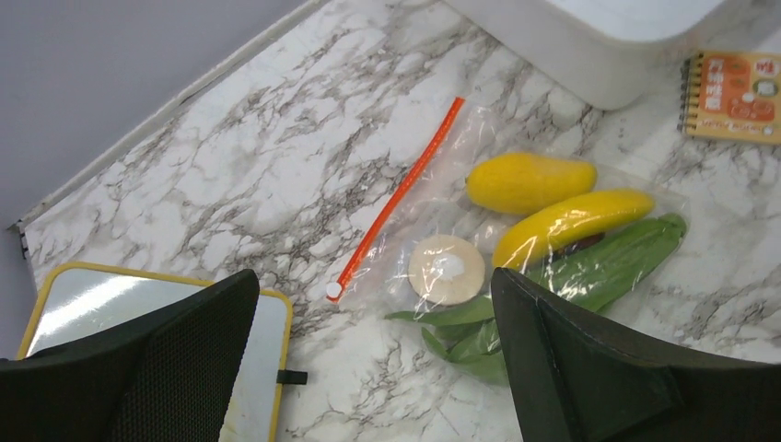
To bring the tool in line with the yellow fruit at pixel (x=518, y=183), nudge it right.
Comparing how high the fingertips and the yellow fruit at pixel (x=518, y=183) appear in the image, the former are lower.
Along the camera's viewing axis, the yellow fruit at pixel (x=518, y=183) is 0.38 metres out.
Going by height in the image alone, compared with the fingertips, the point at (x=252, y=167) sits higher.
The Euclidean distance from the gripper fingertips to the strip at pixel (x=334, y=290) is 0.31 metres.
